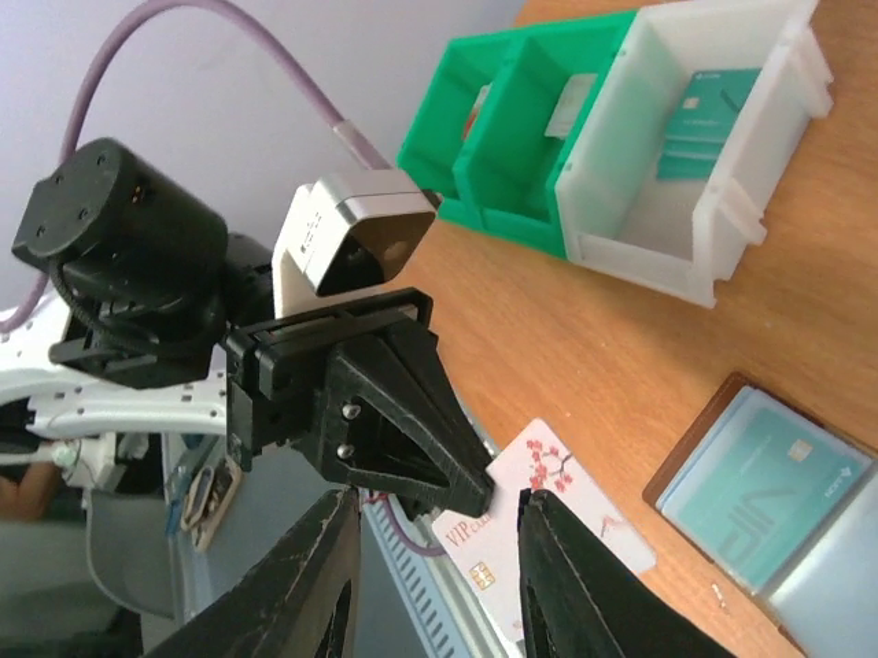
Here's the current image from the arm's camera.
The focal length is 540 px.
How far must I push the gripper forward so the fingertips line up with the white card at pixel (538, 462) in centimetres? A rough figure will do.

7 centimeters.

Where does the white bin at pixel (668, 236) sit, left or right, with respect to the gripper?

Right.

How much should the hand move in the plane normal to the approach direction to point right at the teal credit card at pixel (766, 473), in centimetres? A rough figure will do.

18 centimeters to the right / 13 centimeters down.

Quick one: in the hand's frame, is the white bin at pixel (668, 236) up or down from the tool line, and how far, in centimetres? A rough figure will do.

4 centimeters down.

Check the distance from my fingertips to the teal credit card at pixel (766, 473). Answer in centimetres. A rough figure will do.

28 centimeters.

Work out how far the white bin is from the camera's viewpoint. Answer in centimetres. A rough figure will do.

40 centimeters.

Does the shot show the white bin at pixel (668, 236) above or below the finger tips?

Above.

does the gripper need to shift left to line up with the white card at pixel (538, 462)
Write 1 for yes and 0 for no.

0

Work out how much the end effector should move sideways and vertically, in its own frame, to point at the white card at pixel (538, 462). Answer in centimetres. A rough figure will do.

3 centimeters to the right / 5 centimeters down.

